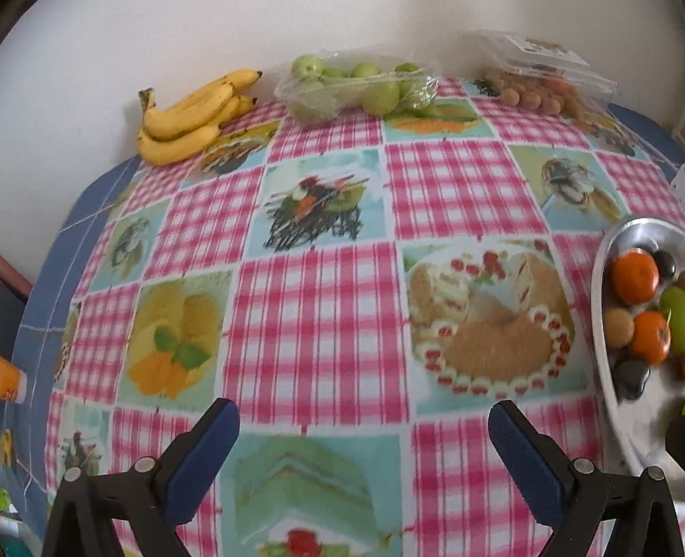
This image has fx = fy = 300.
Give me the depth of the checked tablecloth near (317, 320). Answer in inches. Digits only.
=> 7.6
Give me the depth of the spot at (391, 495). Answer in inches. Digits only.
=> 5.0
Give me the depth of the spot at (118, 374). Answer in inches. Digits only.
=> 8.1
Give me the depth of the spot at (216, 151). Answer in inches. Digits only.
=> 13.9
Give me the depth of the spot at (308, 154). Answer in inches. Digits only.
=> 11.4
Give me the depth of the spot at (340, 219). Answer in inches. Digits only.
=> 9.2
